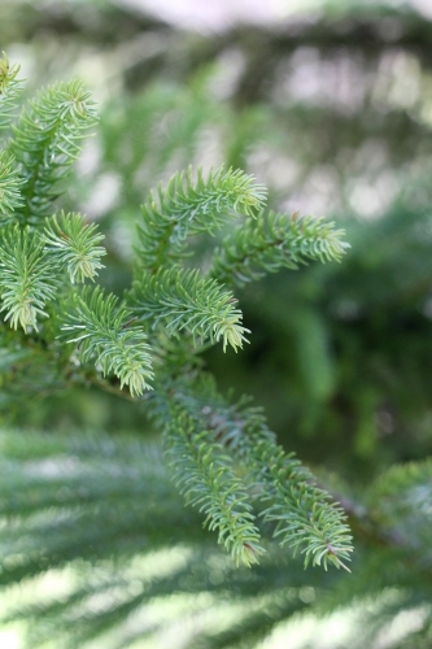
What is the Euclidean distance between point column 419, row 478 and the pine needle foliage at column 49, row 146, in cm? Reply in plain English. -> The distance is about 26.8 centimetres.
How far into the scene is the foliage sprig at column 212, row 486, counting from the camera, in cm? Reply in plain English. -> I'd say 39.4 centimetres.
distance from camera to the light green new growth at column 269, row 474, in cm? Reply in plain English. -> About 42.3 centimetres from the camera.
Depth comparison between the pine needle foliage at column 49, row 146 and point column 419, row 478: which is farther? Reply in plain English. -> I think point column 419, row 478.
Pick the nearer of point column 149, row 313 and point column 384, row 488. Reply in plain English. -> Point column 149, row 313, I think.
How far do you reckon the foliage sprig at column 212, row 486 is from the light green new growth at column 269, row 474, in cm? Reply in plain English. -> Roughly 3.8 centimetres.
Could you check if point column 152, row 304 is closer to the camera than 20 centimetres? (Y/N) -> N
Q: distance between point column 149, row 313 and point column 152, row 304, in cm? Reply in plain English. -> 0.4 centimetres
